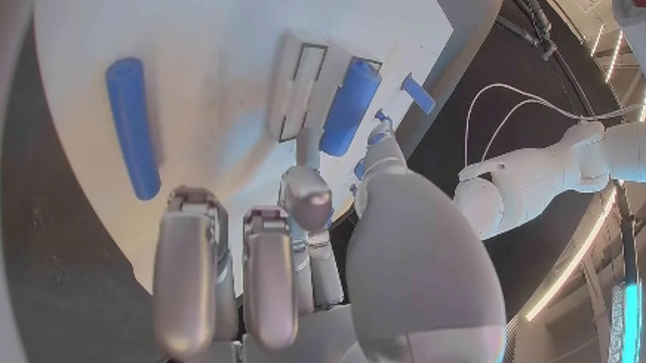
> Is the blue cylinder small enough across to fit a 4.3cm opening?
Yes
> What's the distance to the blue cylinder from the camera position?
About 13.1cm
